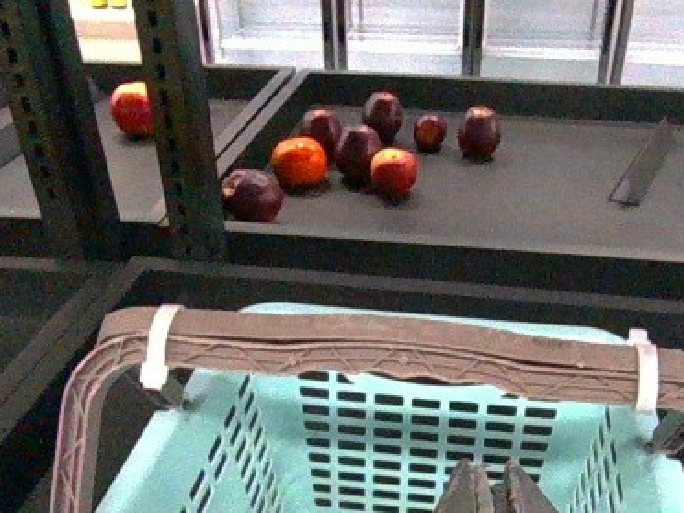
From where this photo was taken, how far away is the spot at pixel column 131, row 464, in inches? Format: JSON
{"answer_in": 15.2}
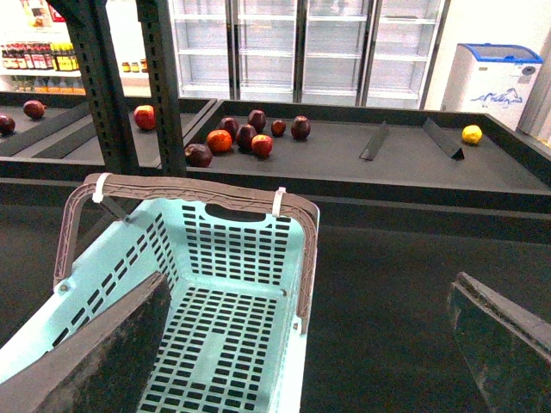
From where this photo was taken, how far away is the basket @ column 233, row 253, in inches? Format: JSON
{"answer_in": 24.4}
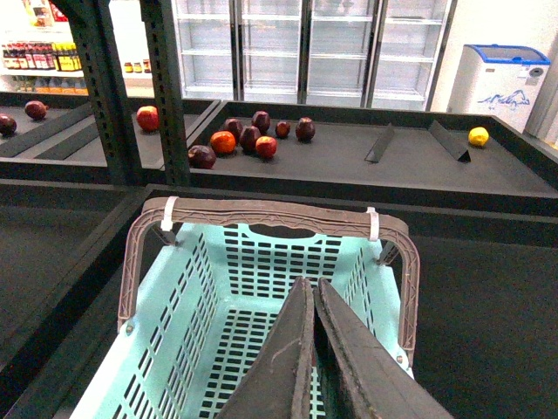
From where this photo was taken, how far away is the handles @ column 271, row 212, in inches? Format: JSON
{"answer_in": 13.2}
